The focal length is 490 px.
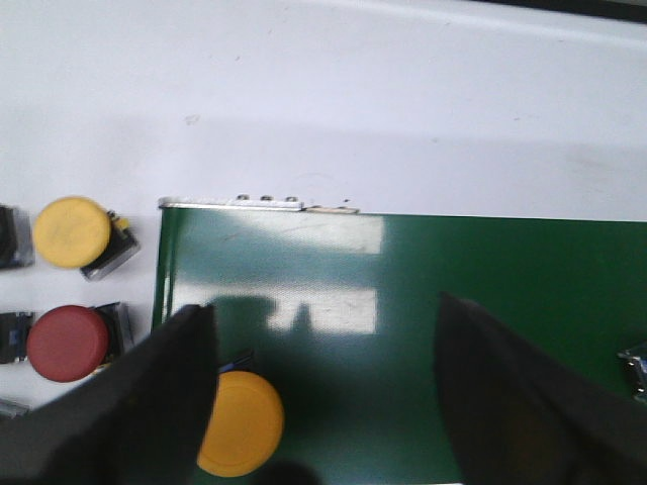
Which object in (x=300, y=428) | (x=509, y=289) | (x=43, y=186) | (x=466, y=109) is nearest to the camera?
(x=300, y=428)

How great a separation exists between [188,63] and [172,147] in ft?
0.205

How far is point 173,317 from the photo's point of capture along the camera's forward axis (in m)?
0.107

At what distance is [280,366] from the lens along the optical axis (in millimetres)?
265

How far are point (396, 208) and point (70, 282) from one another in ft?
0.734

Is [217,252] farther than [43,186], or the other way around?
[43,186]

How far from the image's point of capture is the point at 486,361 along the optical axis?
0.093m

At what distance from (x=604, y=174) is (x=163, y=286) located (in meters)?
0.332

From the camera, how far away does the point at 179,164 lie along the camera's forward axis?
34.1cm

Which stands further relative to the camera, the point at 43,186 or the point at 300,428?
the point at 43,186

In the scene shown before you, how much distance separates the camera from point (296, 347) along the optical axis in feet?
0.880

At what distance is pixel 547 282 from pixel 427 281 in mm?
73

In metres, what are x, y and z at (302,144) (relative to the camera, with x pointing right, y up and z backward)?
(-0.016, 0.054, -0.356)

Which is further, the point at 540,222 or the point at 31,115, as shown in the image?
the point at 31,115

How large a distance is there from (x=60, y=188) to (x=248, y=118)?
132 mm

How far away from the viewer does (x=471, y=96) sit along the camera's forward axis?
38.1 centimetres

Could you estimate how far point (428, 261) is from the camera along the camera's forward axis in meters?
0.285

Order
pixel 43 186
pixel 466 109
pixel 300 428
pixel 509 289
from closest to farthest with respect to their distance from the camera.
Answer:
1. pixel 300 428
2. pixel 509 289
3. pixel 43 186
4. pixel 466 109

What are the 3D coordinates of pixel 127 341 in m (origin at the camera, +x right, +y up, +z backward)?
(-0.122, -0.075, -0.310)

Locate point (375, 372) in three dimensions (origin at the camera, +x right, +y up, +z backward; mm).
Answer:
(28, -83, -272)

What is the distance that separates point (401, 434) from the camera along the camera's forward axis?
26.9cm

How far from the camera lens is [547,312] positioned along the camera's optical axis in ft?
0.953

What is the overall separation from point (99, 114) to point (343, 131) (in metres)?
0.168
